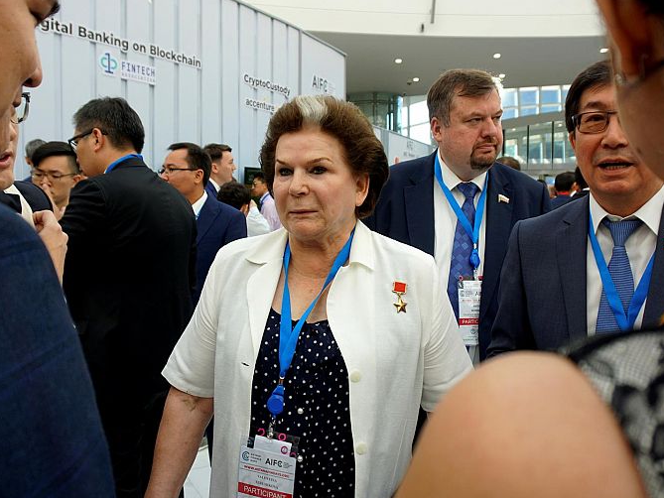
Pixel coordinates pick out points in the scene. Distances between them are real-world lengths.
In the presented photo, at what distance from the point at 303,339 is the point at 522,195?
1898mm

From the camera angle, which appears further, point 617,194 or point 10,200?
point 10,200

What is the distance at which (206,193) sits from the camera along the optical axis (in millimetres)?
5045

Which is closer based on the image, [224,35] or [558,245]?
[558,245]

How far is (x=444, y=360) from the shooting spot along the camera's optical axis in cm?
194

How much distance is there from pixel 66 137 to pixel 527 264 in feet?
15.4

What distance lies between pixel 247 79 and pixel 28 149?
12.6ft

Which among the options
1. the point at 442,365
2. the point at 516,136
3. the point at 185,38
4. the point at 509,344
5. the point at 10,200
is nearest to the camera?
the point at 442,365

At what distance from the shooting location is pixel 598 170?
86.4 inches

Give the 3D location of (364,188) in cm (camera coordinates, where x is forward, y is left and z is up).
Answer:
(233, -12, 23)

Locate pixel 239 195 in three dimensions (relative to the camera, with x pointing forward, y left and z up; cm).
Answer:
(661, 100, 57)

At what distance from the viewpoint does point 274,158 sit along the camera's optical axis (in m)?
2.34

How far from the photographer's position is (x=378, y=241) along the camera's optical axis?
2.15m

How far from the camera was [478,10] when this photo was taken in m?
16.5

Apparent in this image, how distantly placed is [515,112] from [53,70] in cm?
2397

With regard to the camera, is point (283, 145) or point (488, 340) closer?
point (283, 145)

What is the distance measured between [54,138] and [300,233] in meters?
4.25

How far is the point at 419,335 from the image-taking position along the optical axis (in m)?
1.91

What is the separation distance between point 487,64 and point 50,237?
1938 cm

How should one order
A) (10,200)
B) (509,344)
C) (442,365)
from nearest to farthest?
(442,365), (509,344), (10,200)

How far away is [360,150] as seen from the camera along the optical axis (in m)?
2.24

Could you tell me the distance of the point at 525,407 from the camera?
1.35ft

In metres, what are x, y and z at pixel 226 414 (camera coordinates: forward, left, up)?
(1.83, 0.32, -0.50)
